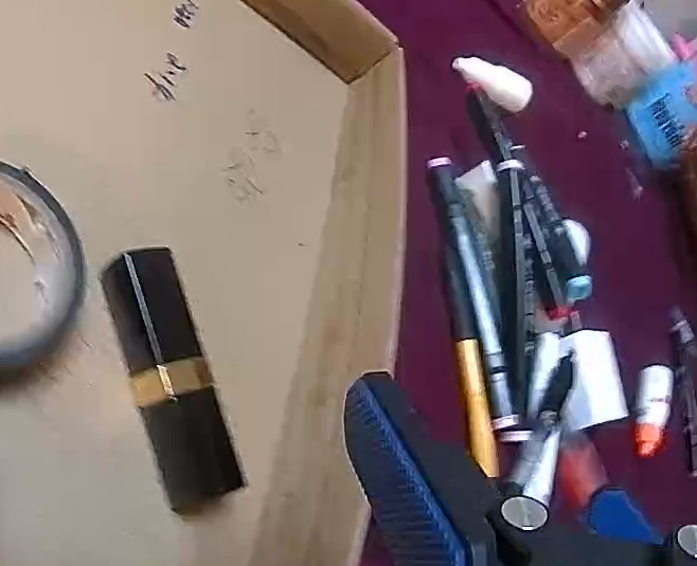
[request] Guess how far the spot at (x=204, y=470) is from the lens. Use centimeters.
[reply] 16.8
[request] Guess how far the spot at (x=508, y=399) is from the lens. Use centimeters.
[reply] 31.3
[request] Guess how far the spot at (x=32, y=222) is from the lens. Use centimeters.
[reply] 15.9
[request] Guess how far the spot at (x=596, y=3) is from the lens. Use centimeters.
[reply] 60.7
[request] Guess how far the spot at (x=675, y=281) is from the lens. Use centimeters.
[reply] 66.0
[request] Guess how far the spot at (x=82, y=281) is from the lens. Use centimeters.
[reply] 15.8
